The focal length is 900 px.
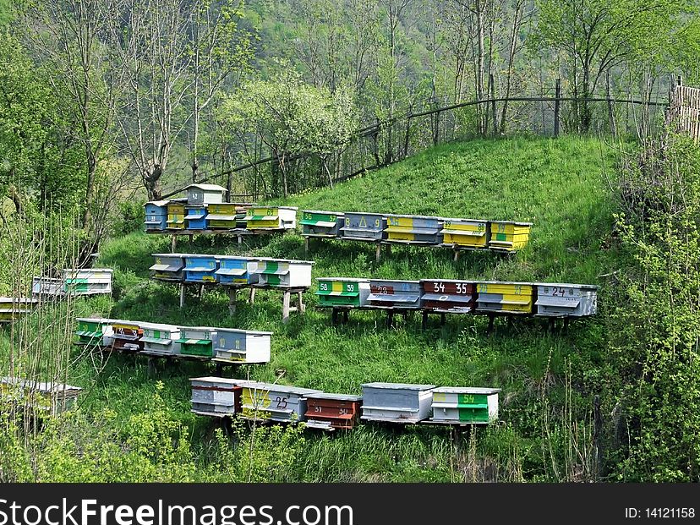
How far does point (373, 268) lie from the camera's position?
24191 millimetres

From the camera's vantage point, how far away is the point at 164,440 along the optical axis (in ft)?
45.9

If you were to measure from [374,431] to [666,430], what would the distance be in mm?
5928

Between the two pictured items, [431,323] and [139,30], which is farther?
[139,30]

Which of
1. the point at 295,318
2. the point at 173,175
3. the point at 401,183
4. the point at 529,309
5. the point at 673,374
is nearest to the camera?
the point at 673,374

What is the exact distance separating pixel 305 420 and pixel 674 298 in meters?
7.60

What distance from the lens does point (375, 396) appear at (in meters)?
17.8

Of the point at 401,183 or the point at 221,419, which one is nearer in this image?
the point at 221,419

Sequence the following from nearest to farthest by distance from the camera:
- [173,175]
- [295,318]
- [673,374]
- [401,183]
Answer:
[673,374]
[295,318]
[401,183]
[173,175]

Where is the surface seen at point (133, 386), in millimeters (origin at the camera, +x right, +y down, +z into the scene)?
(-5378, 3094, 22339)

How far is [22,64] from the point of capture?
109 feet

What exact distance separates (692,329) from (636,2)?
2214 cm

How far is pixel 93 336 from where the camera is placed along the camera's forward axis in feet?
74.1

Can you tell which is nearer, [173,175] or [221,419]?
[221,419]

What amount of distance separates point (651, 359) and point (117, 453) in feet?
28.6

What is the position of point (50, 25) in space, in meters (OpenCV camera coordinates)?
(-11.11, -8.77, 33.27)

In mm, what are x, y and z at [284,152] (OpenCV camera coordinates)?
(-2572, -4314, 35275)

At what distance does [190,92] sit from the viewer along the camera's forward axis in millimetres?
42567

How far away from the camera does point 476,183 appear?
28794mm

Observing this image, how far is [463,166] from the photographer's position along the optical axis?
100ft

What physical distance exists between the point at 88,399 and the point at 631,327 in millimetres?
13269

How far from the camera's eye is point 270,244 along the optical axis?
87.9ft

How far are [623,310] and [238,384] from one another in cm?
808
